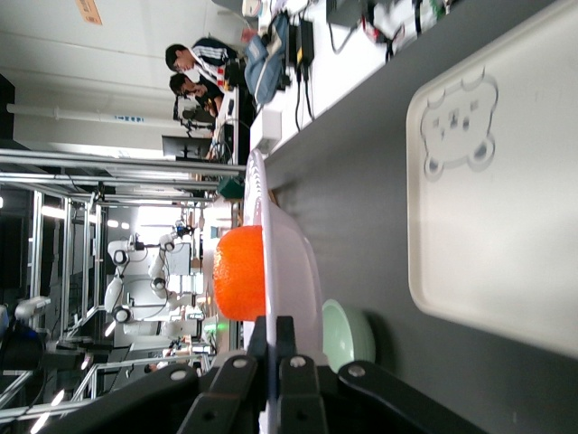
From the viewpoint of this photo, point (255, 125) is 115.8 centimetres away.
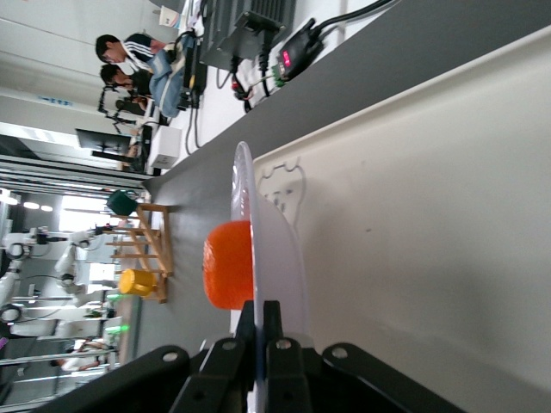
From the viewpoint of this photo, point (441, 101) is 19.2 centimetres away.
